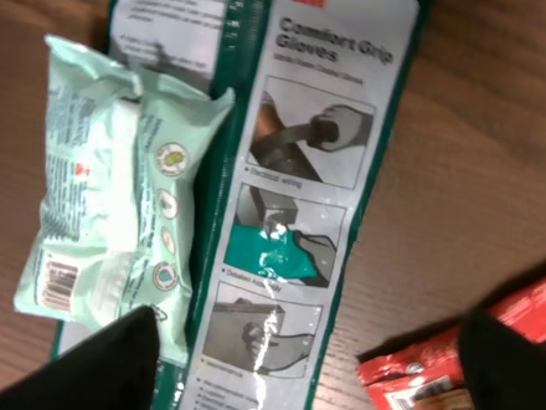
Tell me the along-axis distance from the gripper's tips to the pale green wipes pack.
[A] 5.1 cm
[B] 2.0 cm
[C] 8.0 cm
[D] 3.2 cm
[C] 8.0 cm
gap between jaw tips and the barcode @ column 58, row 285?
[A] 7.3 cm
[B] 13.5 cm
[B] 13.5 cm
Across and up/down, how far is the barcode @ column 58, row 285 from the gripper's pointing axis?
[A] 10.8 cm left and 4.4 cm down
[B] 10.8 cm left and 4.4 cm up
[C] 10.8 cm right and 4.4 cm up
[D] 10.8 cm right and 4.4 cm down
[A] 10.8 cm left and 4.4 cm down
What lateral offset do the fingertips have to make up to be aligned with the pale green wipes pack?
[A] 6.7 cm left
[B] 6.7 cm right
[A] 6.7 cm left
